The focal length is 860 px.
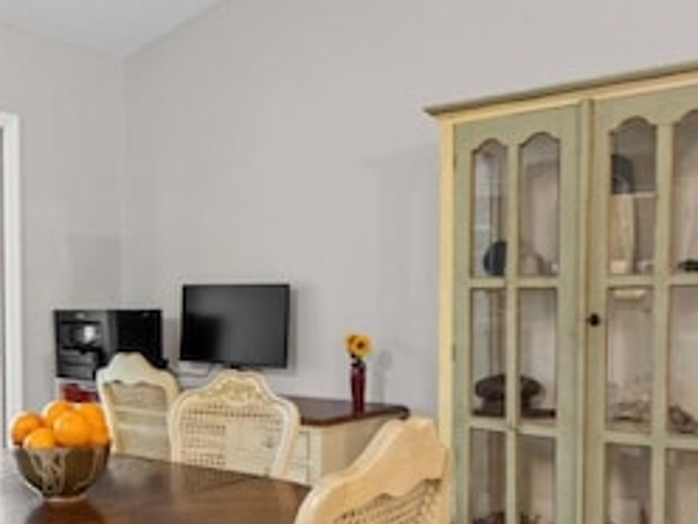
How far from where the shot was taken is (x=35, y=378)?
386cm

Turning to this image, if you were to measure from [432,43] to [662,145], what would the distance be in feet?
3.91

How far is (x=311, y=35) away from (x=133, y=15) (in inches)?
34.6

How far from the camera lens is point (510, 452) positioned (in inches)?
112

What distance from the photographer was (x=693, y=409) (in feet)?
8.54

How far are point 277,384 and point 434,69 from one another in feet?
4.83

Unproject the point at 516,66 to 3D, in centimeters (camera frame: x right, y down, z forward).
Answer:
(58, -70, 338)

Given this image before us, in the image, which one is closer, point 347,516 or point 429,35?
point 347,516

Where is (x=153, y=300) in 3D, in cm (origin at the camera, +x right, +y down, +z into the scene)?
(-101, 20, 428)

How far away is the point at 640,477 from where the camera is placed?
267 centimetres

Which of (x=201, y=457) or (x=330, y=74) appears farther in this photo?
(x=330, y=74)

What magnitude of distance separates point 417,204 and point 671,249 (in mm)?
1091

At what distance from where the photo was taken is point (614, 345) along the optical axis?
107 inches

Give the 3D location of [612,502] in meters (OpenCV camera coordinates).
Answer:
(0.78, 0.74, 2.69)

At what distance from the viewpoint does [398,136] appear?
11.8 ft

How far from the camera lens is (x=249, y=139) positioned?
4.01 m

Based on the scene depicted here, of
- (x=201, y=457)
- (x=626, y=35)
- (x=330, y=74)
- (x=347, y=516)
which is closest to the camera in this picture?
(x=347, y=516)

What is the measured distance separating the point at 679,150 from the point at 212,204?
2135 millimetres

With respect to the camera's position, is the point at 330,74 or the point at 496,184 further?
the point at 330,74

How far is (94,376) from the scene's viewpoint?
147 inches

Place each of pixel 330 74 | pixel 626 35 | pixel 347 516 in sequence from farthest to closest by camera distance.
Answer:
1. pixel 330 74
2. pixel 626 35
3. pixel 347 516

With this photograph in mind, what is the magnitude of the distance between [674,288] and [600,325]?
0.72 feet

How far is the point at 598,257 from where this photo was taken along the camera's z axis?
2736mm
